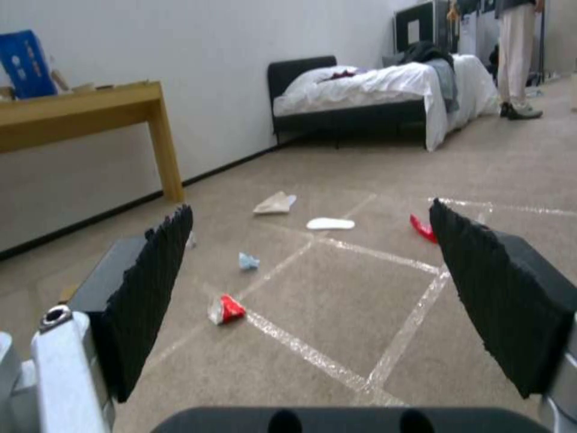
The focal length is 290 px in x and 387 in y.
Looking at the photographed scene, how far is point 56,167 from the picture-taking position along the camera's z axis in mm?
2311

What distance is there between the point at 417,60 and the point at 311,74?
135.7 cm

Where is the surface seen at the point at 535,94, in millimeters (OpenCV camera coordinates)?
(3219, -1191, 3839)

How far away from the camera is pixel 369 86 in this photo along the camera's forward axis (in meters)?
2.88

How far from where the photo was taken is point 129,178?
2.69 meters

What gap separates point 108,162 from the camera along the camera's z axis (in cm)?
256.8

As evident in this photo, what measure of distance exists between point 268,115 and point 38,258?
260.1 centimetres

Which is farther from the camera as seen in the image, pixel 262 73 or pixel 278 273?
pixel 262 73

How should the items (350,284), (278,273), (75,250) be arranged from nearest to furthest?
(350,284)
(278,273)
(75,250)

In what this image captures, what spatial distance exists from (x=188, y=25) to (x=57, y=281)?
2.21 meters

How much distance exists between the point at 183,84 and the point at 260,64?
3.534 ft

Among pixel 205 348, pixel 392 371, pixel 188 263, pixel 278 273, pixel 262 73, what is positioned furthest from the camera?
pixel 262 73

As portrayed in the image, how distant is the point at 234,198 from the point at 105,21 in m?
1.59

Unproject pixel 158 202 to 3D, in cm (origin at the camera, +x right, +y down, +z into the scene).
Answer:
(-121.1, -9.3, 270.2)

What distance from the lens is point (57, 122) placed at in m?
2.11

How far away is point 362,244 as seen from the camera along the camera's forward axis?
4.464ft

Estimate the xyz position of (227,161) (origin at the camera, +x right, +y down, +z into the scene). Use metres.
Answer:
(-0.719, -0.470, 3.376)

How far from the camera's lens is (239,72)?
344.6cm

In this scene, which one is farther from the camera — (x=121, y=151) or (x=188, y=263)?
(x=121, y=151)

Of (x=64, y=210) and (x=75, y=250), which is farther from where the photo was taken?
(x=64, y=210)

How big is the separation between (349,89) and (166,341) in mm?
2610

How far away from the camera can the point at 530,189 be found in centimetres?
151.8

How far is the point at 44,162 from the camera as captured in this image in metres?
2.26
